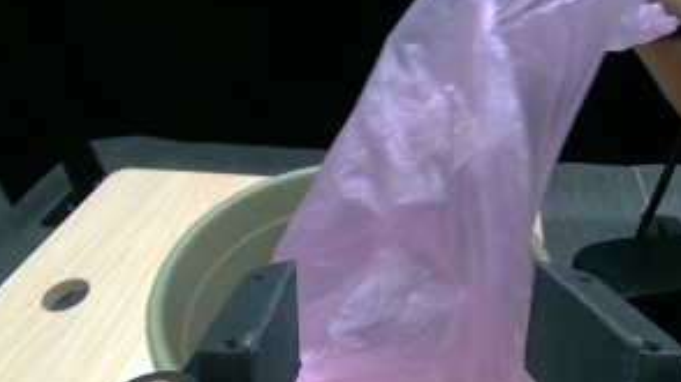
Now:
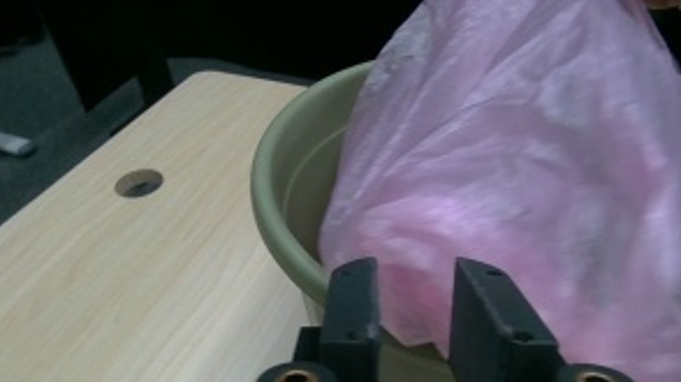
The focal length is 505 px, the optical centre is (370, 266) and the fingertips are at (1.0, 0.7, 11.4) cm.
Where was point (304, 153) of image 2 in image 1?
[211, 265]
